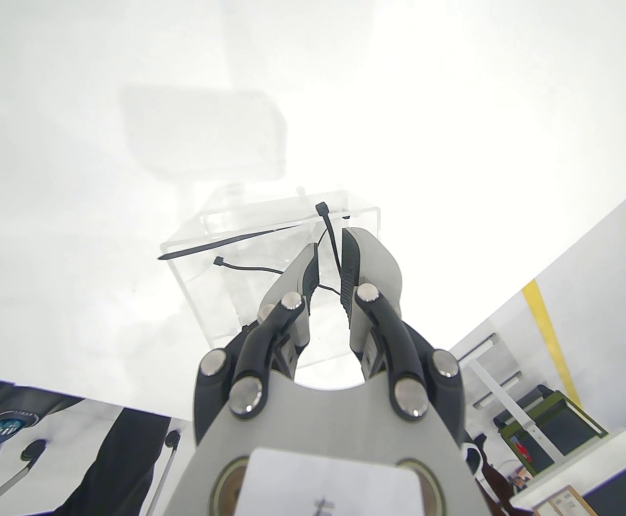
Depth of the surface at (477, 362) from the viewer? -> 146.7 centimeters
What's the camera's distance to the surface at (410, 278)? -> 18.1 centimeters
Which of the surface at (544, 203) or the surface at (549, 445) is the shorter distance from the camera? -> the surface at (544, 203)
